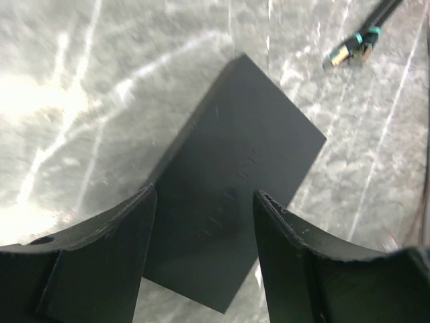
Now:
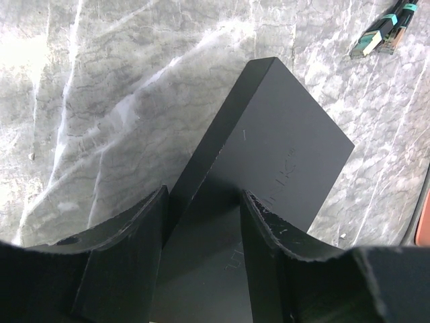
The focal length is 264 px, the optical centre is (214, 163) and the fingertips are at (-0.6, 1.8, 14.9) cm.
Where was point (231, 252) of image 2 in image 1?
[206, 217]
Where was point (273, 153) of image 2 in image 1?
[245, 132]
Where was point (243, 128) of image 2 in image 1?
[216, 106]
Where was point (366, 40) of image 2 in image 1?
[334, 53]
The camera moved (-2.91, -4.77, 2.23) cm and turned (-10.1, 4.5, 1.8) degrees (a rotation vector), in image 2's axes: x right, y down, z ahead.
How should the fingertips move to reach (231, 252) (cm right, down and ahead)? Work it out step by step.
Match in image 1: (206, 217)
Lens distortion: small
Corrected for the turn = (206, 217) rotated by (10.1, -4.5, -1.8) degrees = (186, 170)
Disparity in y = 170 - 252 = -82 px
Pixels from centre = 170 - 163 = 7 px
Depth = (focal length * move down - pixels from centre * move ahead) / disparity = (264 * (-4.77) - 7 * 2.23) / (-82) = (-1259.28 - 15.61) / (-82) = -1274.89 / (-82) = 15.5 cm
Right of the camera = (x - centre x) * depth / focal length = (231 - 214) * 15.5 / 264 = 1.0 cm
Down from the camera = (y - centre y) * depth / focal length = (252 - 163) * 15.5 / 264 = 5.2 cm
From the fingertips = (right, down, depth) - fingertips = (1.0, 5.2, 15.5) - (-0.6, 1.8, 14.9) = (1.6, 3.4, 0.6) cm
Between the fingers? no
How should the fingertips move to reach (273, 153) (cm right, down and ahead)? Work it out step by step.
Match in image 1: (245, 132)
Lens distortion: small
Corrected for the turn = (245, 132) rotated by (10.1, -4.5, -1.8) degrees = (223, 83)
Disparity in y = 83 - 153 = -70 px
Pixels from centre = 83 - 163 = -80 px
Depth = (focal length * move down - pixels from centre * move ahead) / disparity = (264 * (-4.77) - (-80) * 2.23) / (-70) = (-1259.28 - (-178.4)) / (-70) = -1080.88 / (-70) = 15.4 cm
Right of the camera = (x - centre x) * depth / focal length = (273 - 214) * 15.4 / 264 = 3.4 cm
Down from the camera = (y - centre y) * depth / focal length = (153 - 163) * 15.4 / 264 = -0.6 cm
From the fingertips = (right, down, depth) - fingertips = (3.4, -0.6, 15.4) - (-0.6, 1.8, 14.9) = (4.0, -2.4, 0.5) cm
Between the fingers? no
